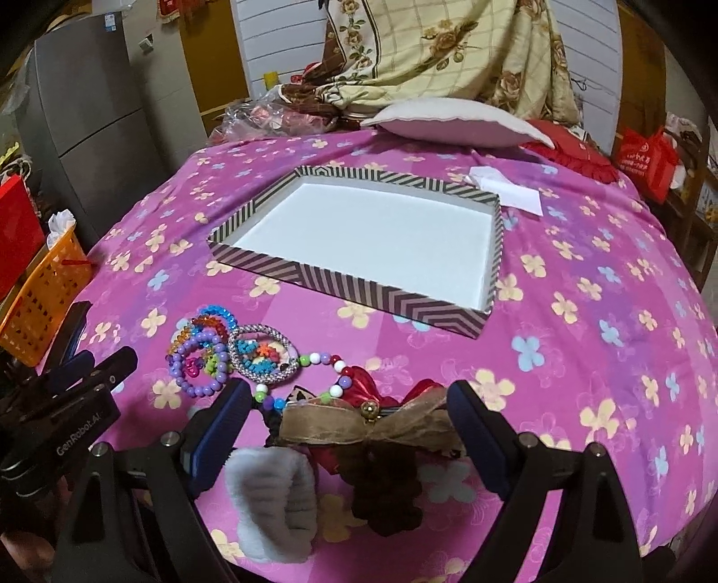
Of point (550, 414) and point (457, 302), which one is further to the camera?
point (457, 302)

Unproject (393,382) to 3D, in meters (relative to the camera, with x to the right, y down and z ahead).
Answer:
(0.038, 0.061, 0.212)

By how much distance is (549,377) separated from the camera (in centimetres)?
18.9

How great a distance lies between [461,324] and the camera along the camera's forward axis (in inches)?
8.62

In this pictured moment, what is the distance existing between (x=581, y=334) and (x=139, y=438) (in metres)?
0.456

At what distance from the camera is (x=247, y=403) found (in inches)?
4.16

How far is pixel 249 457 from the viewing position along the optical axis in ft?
0.446

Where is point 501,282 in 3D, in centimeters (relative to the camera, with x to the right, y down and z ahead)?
(16.8, -2.6, 26.3)

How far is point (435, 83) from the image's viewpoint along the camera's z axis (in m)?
0.660

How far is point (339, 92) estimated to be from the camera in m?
0.730

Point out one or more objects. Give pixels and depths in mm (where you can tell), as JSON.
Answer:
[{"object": "multicoloured bead string", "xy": [323, 372]}, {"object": "paper slip", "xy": [507, 189], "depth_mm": 359}, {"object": "dark scrunchie", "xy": [385, 498], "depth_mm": 132}, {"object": "sparkly ring bracelet", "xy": [265, 358]}, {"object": "brown ribbon bow", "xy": [372, 425], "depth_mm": 162}, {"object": "empty striped box", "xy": [359, 237], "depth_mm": 334}]

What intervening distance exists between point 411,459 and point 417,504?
0.037 metres

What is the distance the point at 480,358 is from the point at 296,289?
19.7 centimetres

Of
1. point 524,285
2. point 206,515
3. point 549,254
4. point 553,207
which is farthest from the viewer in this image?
point 553,207

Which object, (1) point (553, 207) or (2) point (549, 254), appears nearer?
(2) point (549, 254)

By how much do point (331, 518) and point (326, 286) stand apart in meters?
0.204

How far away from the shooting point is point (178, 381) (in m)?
0.220

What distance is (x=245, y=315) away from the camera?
0.275 metres
